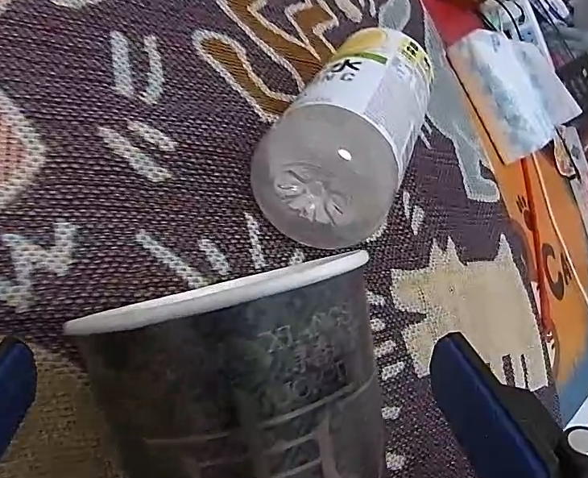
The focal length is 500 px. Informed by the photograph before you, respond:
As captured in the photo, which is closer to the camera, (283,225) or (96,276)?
(96,276)

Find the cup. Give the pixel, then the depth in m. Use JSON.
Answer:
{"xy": [264, 459], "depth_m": 0.098}

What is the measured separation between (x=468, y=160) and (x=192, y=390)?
36.0cm

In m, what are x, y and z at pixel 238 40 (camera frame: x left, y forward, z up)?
(0.029, 0.257, 0.109)

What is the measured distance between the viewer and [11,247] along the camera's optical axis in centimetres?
14.3

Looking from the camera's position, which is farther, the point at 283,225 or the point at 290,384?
the point at 283,225

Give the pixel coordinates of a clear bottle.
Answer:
[345,144]

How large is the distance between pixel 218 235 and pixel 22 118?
92 mm

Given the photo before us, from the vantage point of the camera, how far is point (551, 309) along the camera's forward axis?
47.2 centimetres

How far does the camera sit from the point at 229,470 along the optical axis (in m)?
0.098

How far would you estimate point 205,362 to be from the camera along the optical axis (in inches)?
3.73

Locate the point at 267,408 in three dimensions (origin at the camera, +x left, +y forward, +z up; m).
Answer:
(0.005, 0.098, -0.035)

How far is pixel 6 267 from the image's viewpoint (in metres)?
0.140

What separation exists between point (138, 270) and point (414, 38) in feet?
1.193

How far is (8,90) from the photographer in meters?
0.157

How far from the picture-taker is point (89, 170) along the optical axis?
17.1cm

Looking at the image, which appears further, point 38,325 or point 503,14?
point 503,14

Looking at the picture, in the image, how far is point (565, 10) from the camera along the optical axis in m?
0.720

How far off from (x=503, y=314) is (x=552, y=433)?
0.303 meters
